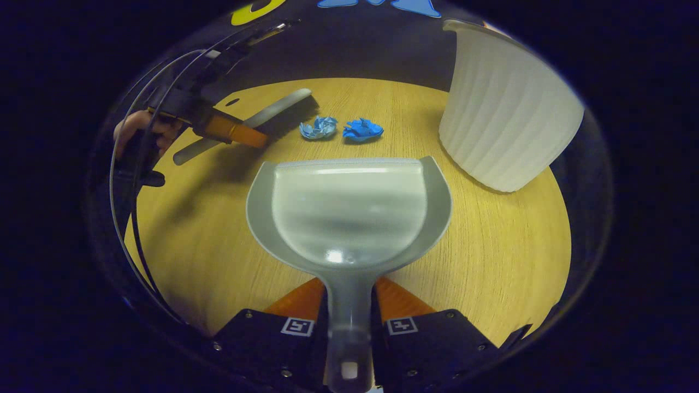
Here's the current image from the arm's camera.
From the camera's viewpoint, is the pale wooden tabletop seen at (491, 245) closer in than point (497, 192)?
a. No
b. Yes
b. Yes
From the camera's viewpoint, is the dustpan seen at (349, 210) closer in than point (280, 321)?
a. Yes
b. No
b. No
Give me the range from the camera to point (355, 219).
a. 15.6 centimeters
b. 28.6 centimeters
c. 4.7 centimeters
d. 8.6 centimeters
a. 15.6 centimeters
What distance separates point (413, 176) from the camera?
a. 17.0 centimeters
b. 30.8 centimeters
a. 17.0 centimeters
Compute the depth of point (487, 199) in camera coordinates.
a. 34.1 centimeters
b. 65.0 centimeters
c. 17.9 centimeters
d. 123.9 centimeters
c. 17.9 centimeters
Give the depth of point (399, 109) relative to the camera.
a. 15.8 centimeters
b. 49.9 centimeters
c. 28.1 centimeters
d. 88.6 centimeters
c. 28.1 centimeters
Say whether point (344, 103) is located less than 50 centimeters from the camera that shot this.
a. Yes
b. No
a. Yes
